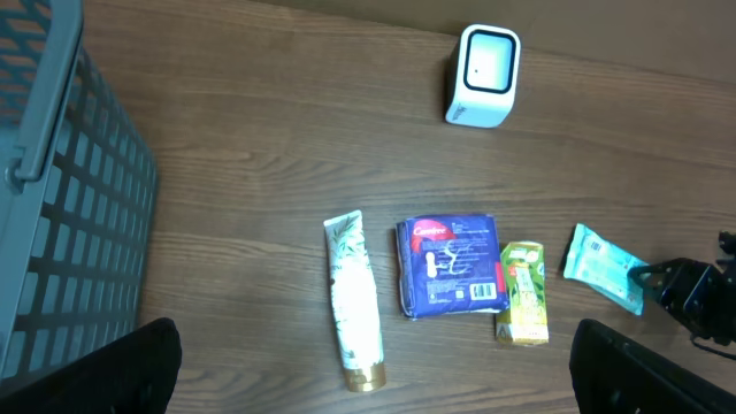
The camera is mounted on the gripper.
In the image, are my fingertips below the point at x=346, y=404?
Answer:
no
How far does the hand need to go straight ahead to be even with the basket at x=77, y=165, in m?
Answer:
0.19 metres
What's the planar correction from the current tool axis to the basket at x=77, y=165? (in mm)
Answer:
222 millimetres to the left; 22 millimetres down
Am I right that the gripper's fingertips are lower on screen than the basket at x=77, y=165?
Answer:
yes
